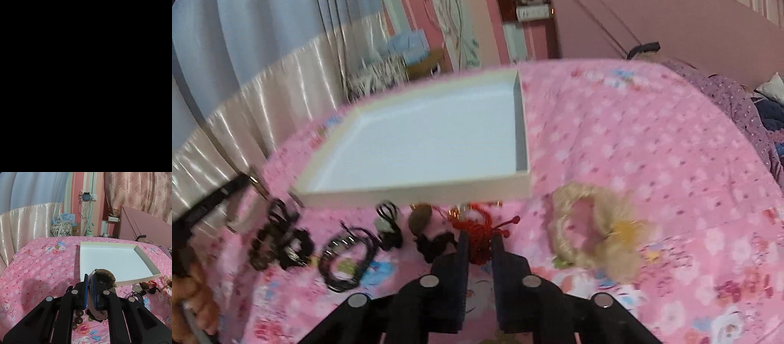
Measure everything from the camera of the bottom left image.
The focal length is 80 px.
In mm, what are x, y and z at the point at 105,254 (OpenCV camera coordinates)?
(90, -17, 371)

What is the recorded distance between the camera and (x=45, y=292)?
0.203 meters

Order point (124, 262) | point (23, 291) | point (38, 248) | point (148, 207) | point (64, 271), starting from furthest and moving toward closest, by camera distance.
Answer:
point (148, 207)
point (38, 248)
point (124, 262)
point (64, 271)
point (23, 291)

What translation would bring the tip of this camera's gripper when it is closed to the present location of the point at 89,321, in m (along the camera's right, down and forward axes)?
(-0.001, 0.117, 0.018)

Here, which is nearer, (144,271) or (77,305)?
(77,305)

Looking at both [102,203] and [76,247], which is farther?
[102,203]

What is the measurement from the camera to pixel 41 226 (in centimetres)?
50.5

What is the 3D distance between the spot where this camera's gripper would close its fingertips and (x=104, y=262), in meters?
0.208

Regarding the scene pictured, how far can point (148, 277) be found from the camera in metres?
0.219

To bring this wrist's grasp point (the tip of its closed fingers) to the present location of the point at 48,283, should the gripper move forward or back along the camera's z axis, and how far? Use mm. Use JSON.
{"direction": "forward", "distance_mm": 99}

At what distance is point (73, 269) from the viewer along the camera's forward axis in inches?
11.44

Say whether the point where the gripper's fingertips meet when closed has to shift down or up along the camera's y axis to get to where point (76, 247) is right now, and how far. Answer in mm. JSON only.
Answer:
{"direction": "up", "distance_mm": 87}

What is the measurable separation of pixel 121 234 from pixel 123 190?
62.8 centimetres

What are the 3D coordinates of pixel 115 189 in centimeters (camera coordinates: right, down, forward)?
(36.9, -88.7, 72.8)

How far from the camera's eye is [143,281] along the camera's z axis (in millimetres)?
230

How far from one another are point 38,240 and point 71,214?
69.5cm

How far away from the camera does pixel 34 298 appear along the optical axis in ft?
0.583

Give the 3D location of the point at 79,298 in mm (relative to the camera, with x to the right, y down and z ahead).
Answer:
(-7, 37, 69)

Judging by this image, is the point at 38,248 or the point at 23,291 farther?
the point at 38,248

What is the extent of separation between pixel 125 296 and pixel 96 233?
1051 mm

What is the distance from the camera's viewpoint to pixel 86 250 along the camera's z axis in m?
0.391

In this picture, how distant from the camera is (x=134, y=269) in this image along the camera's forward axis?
299 millimetres

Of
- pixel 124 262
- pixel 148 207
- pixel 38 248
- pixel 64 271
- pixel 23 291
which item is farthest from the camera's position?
pixel 148 207

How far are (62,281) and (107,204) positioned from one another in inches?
42.27

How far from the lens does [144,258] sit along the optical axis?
34.0 centimetres

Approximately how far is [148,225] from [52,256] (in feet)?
4.489

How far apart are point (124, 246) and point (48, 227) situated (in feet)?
1.781
